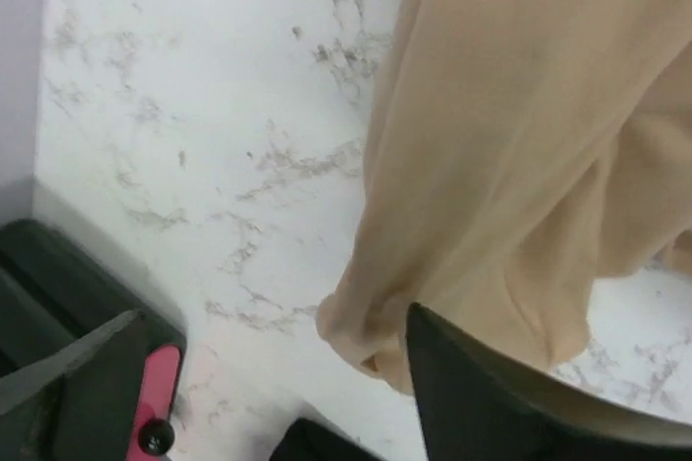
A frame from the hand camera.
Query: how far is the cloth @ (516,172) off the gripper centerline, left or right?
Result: right: 2.8 in
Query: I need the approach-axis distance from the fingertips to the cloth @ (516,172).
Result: about 1.4 in
